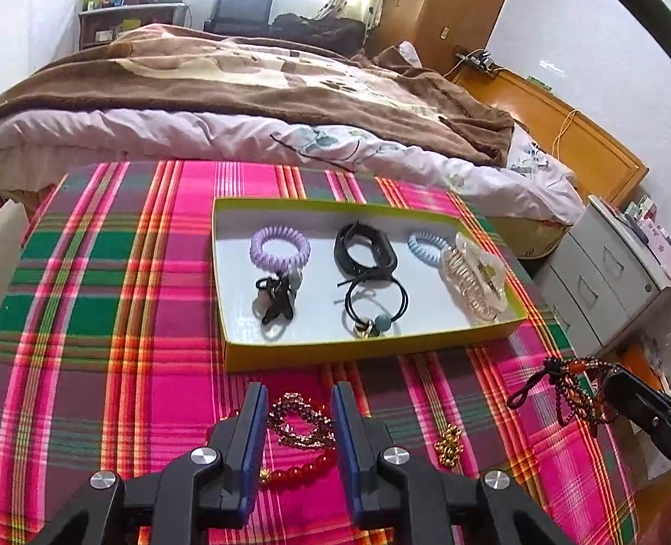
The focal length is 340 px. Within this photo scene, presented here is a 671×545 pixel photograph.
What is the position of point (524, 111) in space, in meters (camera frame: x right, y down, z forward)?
(1.068, -0.914, 1.508)

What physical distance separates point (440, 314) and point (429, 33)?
7.315ft

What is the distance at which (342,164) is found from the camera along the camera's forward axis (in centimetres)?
67.4

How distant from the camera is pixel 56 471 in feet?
0.370

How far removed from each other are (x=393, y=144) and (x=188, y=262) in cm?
61.7

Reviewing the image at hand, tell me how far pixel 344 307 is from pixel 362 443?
0.619 ft

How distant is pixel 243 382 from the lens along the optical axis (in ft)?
0.653

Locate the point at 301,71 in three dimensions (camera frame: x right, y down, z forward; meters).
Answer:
(-0.112, -0.789, 1.142)

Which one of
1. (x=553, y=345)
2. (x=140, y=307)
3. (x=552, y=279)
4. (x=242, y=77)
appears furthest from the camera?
(x=552, y=279)

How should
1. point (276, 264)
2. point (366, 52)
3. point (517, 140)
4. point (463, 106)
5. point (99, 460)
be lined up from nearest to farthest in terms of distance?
1. point (99, 460)
2. point (276, 264)
3. point (517, 140)
4. point (463, 106)
5. point (366, 52)

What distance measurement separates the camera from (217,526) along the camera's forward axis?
0.193 feet

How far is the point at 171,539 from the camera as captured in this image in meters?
0.043

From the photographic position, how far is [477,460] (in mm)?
207

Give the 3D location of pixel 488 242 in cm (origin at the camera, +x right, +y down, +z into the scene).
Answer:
(22.0, -4.7, 44.8)

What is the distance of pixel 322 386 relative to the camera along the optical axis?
0.707 feet

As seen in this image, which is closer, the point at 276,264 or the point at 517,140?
the point at 276,264

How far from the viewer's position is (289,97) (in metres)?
0.795

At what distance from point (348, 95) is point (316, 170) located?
721 millimetres

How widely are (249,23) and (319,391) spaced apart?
275.6 cm

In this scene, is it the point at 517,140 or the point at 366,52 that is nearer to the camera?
the point at 517,140

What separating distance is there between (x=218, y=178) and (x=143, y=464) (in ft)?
0.993

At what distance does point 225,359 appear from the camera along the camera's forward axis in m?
0.190

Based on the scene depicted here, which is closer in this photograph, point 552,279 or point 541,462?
point 541,462
